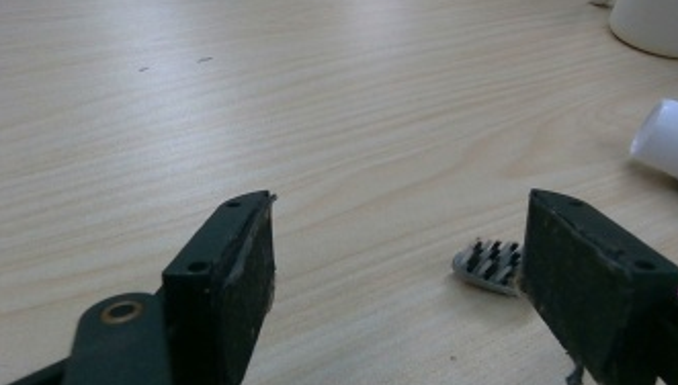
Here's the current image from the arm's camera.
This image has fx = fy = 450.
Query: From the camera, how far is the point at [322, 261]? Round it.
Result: 15 cm
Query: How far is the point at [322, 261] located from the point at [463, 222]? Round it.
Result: 6 cm
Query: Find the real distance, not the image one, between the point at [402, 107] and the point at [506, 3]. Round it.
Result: 18 cm
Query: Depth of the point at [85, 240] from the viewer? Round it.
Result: 16 cm
